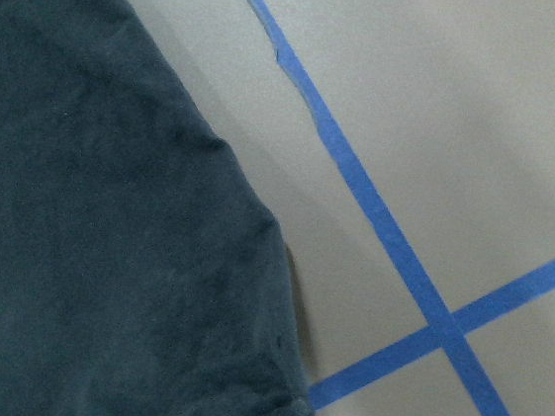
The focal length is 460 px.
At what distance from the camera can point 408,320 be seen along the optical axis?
0.19 meters

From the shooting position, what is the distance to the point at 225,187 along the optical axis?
0.20 meters

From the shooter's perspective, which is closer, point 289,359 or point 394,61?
point 289,359

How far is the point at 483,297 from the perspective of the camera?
0.19 meters

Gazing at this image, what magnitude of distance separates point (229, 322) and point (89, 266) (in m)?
0.07

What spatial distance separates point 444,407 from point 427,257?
60 mm

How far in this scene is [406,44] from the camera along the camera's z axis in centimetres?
20.8

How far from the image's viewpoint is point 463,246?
0.19 meters

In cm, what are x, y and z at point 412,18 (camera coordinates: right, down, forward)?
(6.1, -8.6, 21.0)

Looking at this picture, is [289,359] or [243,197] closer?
[289,359]

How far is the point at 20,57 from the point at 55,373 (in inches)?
6.38

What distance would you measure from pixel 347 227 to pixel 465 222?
0.05m

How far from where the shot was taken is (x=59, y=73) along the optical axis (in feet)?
0.76

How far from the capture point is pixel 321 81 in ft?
0.70

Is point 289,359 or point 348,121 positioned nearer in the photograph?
point 289,359

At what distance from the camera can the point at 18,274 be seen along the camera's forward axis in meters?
0.22

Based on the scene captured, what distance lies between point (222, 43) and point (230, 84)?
0.02 meters

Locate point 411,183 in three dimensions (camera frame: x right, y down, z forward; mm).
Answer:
(58, -11, 199)

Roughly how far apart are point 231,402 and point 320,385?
3.8 cm

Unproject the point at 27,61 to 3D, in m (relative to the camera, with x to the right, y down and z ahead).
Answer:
(-0.131, -0.077, 0.237)

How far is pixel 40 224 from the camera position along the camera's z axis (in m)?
0.22
